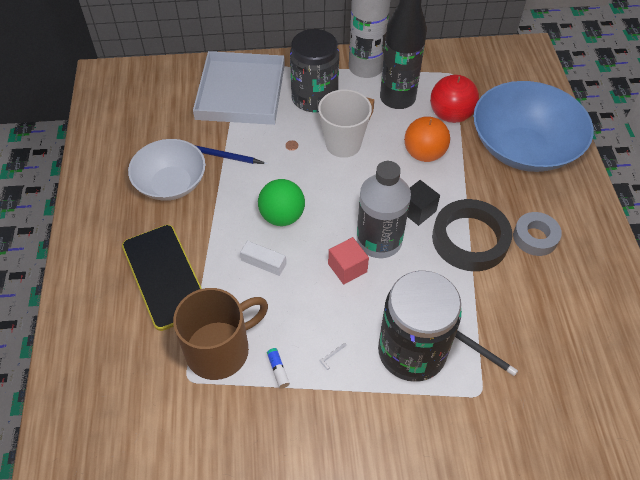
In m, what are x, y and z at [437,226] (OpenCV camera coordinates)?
(0.164, -0.019, 0.965)

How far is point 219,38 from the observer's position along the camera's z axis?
1367mm

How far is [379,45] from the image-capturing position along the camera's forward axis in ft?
3.674

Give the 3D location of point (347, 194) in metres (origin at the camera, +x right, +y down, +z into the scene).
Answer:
(0.041, -0.068, 1.027)

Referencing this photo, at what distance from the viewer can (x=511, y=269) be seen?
954mm

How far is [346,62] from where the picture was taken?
1.193m

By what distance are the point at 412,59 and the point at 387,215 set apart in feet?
0.974

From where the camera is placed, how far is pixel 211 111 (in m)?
1.094

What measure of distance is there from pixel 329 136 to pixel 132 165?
29.3 centimetres

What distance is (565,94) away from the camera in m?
1.072

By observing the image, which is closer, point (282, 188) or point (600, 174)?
point (282, 188)

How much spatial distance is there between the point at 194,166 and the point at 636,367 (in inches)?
26.30

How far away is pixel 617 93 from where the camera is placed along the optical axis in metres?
2.317

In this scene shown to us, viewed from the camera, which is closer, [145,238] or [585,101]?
[145,238]

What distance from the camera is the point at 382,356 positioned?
85.6 centimetres

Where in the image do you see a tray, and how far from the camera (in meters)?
(240,88), 1.150 meters

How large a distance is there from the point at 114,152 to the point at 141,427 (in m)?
0.449

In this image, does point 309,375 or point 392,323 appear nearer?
point 392,323
